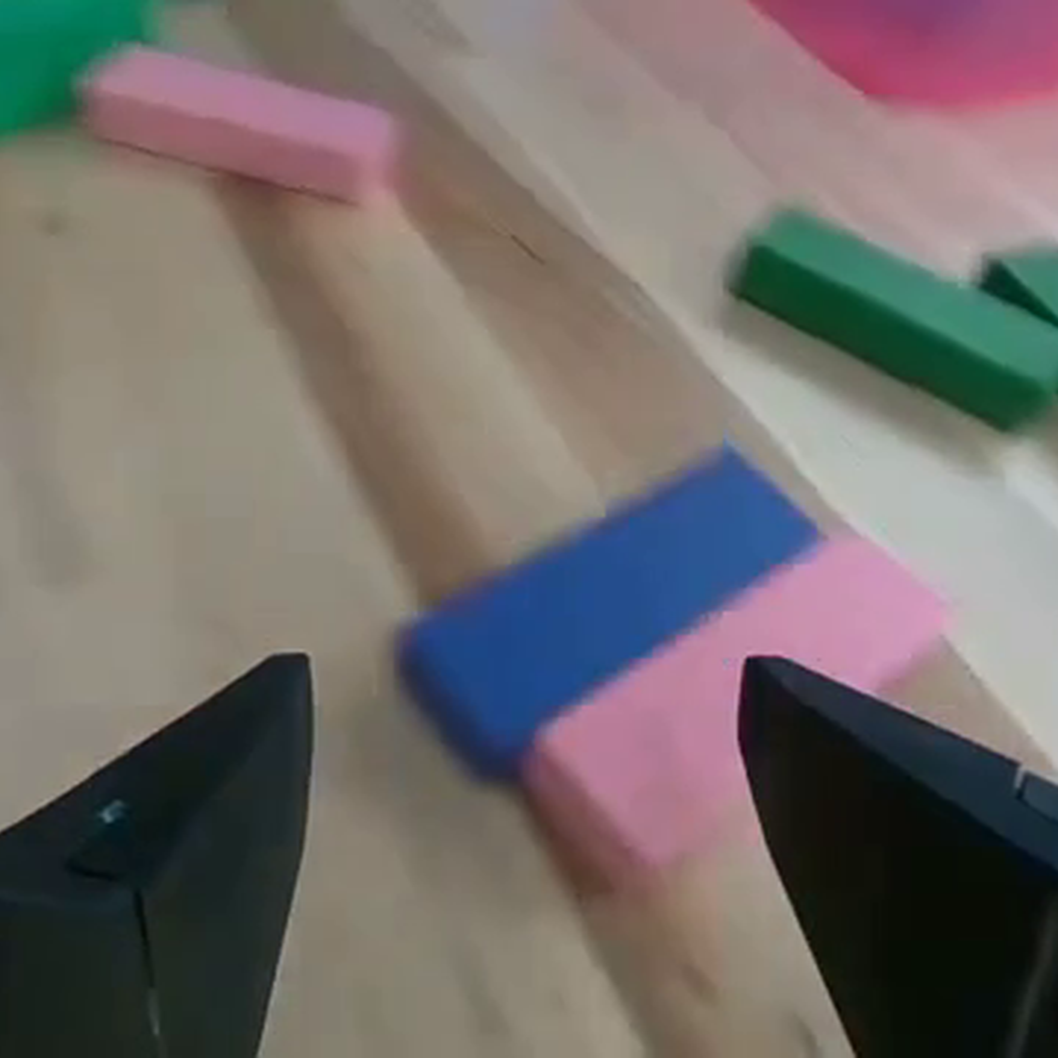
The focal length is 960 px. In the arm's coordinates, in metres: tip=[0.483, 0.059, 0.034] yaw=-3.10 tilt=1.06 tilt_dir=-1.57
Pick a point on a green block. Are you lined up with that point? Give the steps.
Green block: pixel (941, 336)
Going straight down, the gripper lands at: (512, 838)
Error right in the image ≈ 0.097 m
Error up in the image ≈ 0.110 m
Image right, in the arm's axes = (cos(yaw), sin(yaw)) = (cos(-3.10), sin(-3.10)) = (-0.999, -0.042)
Image up, in the arm's axes = (-sin(yaw), cos(yaw)) = (0.042, -0.999)
Move = error right · image right + error up · image up = 0.097 · (-0.999, -0.042) + 0.110 · (0.042, -0.999) = (-0.092, -0.114) m
New position = tip + move = (0.483, 0.059) + (-0.092, -0.114) = (0.391, -0.055) m
Length of the move = √((-0.092)² + (-0.114)²) = 0.146 m
Lined up (within 0.02 m)? 0.146 ≥ 0.02, so no
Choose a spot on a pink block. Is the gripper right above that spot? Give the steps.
Pink block: pixel (221, 119)
Going straight down, the gripper lands at: (512, 838)
Error right in the image ≈ -0.068 m
Error up in the image ≈ 0.170 m
Image right, in the arm's axes = (cos(yaw), sin(yaw)) = (cos(-3.10), sin(-3.10)) = (-0.999, -0.042)
Image up, in the arm's axes = (-sin(yaw), cos(yaw)) = (0.042, -0.999)
Move = error right · image right + error up · image up = -0.068 · (-0.999, -0.042) + 0.170 · (0.042, -0.999) = (0.075, -0.167) m
New position = tip + move = (0.483, 0.059) + (0.075, -0.167) = (0.558, -0.108) m
Length of the move = √(0.075² + (-0.167)²) = 0.183 m
Lined up (within 0.02 m)? 0.183 ≥ 0.02, so no
